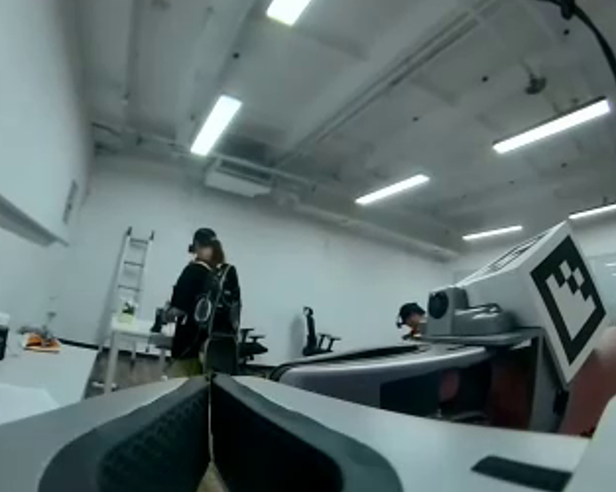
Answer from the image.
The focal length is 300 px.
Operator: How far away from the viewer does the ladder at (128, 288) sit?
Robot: 3.65 m.
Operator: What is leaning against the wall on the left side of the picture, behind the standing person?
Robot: It is a ladder.
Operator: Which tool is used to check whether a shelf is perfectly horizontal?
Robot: A spirit level
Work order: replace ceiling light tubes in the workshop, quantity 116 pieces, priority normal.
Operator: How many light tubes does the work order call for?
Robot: 116 pieces
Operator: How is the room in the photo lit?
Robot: By bright ceiling strip lights
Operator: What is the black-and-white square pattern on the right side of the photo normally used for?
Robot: Helping cameras track position
